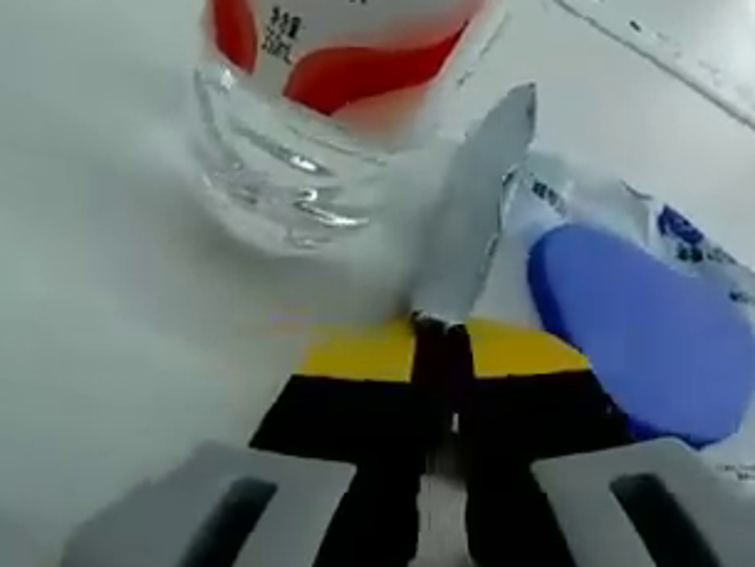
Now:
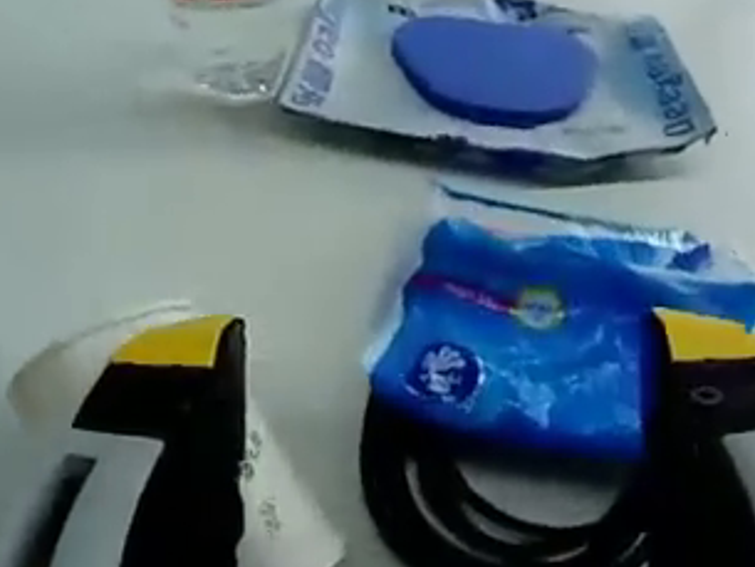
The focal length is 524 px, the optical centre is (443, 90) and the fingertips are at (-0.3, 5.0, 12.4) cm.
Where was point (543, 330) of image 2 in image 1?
out of view
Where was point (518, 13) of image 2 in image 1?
[679, 246]
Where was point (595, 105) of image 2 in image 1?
[746, 427]
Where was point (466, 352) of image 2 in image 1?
out of view
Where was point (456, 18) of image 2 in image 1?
[616, 236]
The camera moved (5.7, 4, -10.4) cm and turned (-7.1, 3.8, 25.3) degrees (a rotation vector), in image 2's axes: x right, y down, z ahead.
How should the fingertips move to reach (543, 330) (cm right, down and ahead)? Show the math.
Match in image 1: out of view, so can't triangulate
Estimated depth ~ 15.4 cm
Right of the camera ~ 3.2 cm
Down from the camera ~ 7.7 cm
From the fingertips = (right, down, depth) - fingertips = (3.2, 7.7, 15.4) - (-0.3, 5.0, 12.4) = (3.5, 2.7, 3.0) cm
Would the fingertips close on that exact spot? no
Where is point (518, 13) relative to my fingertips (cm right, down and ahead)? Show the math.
Match in image 1: (679, 246)
Lens distortion: too large to triangulate
Estimated depth ~ 31.3 cm
Right of the camera = (x - centre x) * depth / focal length = (518 - 443) * 31.3 / 524 = 4.5 cm
Down from the camera = (y - centre y) * depth / focal length = (13 - 90) * 31.3 / 524 = -4.6 cm
From the fingertips = (right, down, depth) - fingertips = (4.5, -4.6, 31.3) - (-0.3, 5.0, 12.4) = (4.8, -9.6, 18.9) cm
Would the fingertips close on that exact spot? no
